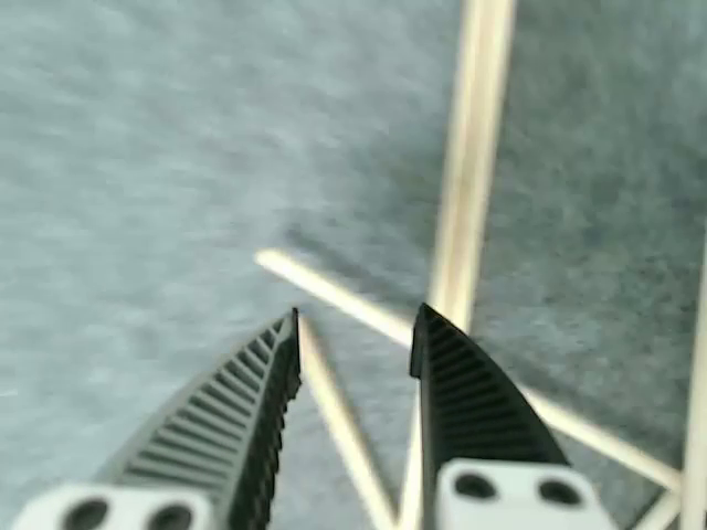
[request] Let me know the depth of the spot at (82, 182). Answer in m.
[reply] roughly 0.188 m
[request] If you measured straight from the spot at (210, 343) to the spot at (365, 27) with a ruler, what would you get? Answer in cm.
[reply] roughly 12.0 cm
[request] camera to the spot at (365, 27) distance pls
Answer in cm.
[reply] roughly 15.4 cm
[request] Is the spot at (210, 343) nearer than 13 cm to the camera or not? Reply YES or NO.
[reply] NO
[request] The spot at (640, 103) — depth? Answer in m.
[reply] roughly 0.139 m
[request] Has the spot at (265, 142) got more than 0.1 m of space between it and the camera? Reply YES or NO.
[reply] YES
